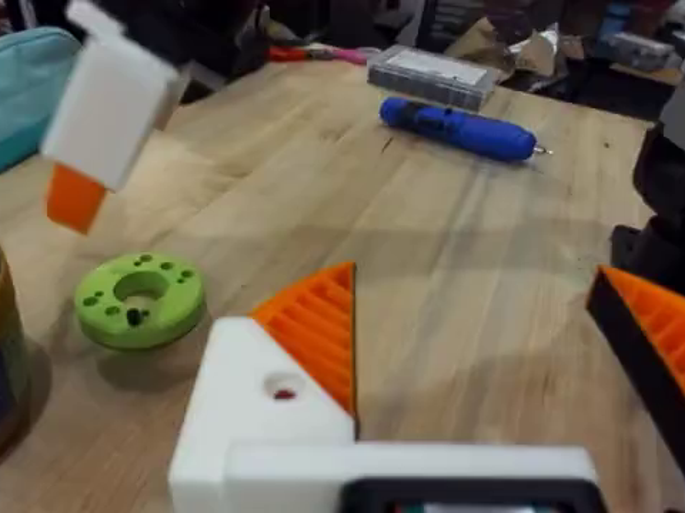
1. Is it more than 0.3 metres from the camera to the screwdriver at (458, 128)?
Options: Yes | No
Yes
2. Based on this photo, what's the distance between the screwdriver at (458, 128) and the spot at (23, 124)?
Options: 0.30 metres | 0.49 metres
0.49 metres
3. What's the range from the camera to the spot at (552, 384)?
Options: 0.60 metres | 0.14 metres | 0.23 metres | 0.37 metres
0.37 metres
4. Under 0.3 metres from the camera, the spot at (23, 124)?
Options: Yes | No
No
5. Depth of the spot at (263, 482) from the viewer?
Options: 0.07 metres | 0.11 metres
0.11 metres
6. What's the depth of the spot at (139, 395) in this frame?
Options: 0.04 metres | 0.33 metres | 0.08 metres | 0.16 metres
0.33 metres
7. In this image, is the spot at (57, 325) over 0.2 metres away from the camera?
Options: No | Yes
Yes
